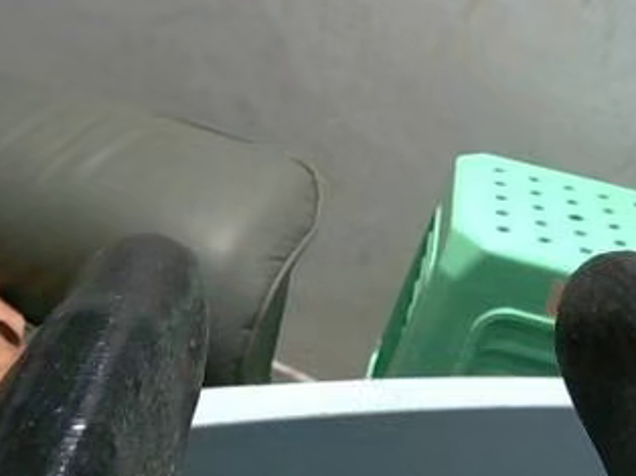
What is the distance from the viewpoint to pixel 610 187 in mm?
939

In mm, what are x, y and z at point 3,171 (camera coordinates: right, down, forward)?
(-312, -67, 814)

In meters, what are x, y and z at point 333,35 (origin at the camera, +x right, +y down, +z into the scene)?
(0.021, -0.277, 1.110)

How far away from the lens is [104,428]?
65 mm

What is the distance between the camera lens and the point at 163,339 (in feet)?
0.26

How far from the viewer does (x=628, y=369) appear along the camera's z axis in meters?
0.09

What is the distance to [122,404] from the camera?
6.8 centimetres

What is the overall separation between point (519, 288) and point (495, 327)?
4.4 cm

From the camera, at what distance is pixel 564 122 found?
3.362 ft

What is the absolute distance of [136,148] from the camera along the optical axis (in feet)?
2.78

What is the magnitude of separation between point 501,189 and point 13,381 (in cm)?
83.0

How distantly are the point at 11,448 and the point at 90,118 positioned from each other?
854 mm

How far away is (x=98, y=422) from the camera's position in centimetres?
6.5

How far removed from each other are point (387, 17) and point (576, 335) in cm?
101.8

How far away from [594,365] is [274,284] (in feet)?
2.18

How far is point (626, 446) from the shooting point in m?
0.09

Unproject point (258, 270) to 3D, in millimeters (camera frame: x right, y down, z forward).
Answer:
(-55, 29, 754)

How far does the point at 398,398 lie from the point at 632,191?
61.6 cm

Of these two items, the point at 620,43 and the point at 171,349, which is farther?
the point at 620,43
